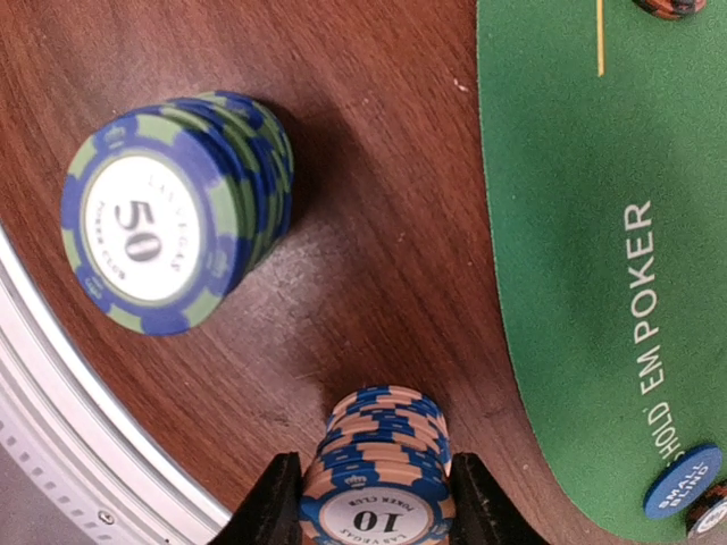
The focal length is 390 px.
- Tell me how far into the scene point (222, 61) sits, measured from the camera.
- 8.9 centimeters
- Tell me how far into the scene point (492, 208) sits, measured from the camera.
- 9.6 centimeters
- I want the one farther from the camera, point (113, 443) or point (379, 56).
- Point (113, 443)
- Point (493, 32) or point (369, 379), which one's closer?
- Point (493, 32)
- Based on this photo, what's the distance between point (493, 32) and point (492, 208)?
- 4.7 centimeters
- Along the viewing direction, how far away is point (510, 336)?
- 10.6 centimeters
